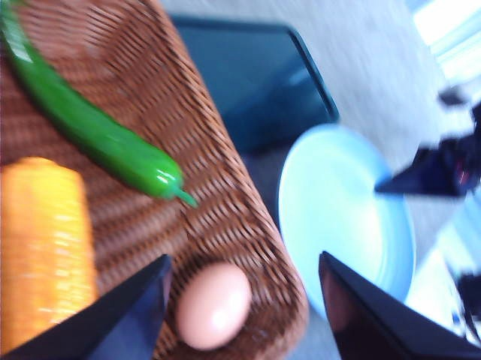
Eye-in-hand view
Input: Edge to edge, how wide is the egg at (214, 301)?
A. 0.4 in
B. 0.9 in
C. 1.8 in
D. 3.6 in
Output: C
